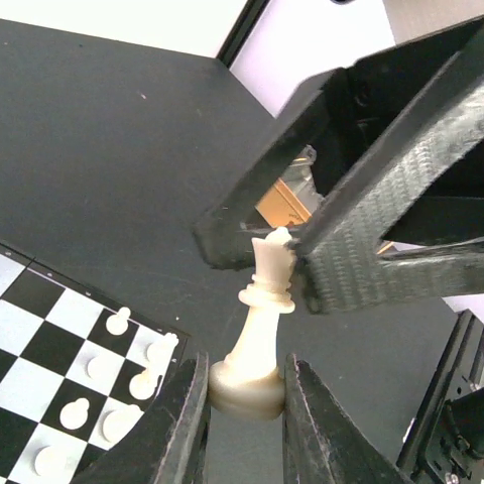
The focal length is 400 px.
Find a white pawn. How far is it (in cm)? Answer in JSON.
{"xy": [117, 322], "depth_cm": 30.0}
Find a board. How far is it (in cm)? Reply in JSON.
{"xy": [12, 330], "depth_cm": 26.0}
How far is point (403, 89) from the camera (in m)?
0.122
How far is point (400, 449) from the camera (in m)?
0.416
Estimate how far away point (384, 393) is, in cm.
45.6
